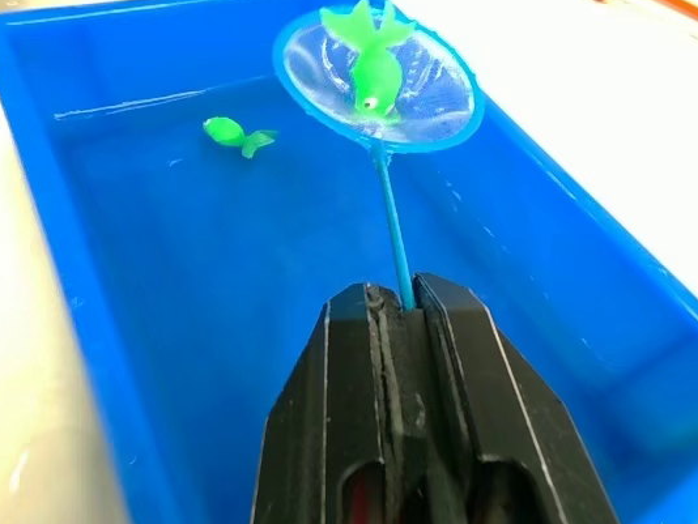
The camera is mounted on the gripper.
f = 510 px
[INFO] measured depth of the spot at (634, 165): 33.5 centimetres
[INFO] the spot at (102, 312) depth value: 14.1 centimetres
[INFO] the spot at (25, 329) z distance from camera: 19.7 centimetres
